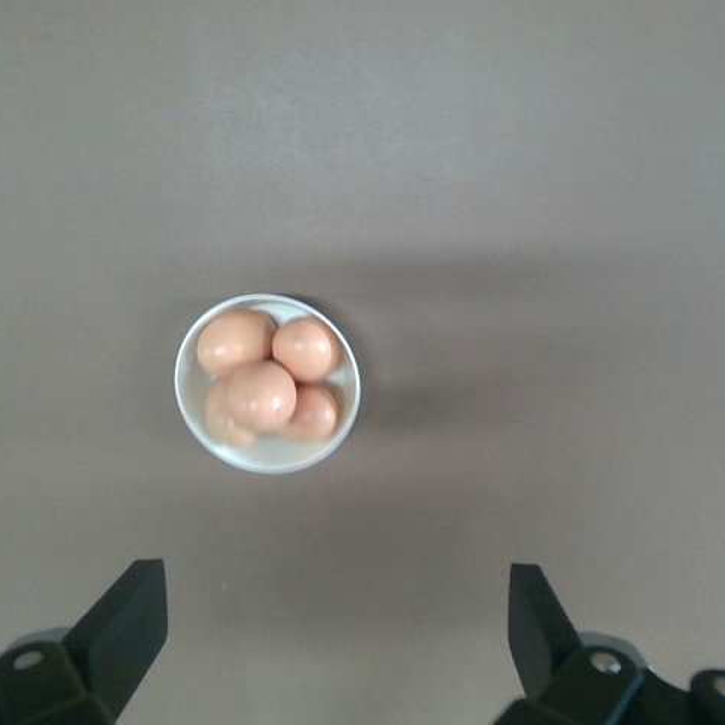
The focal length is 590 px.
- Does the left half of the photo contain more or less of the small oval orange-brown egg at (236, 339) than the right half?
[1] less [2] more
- [2]
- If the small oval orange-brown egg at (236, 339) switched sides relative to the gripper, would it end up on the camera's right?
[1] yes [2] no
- [1]
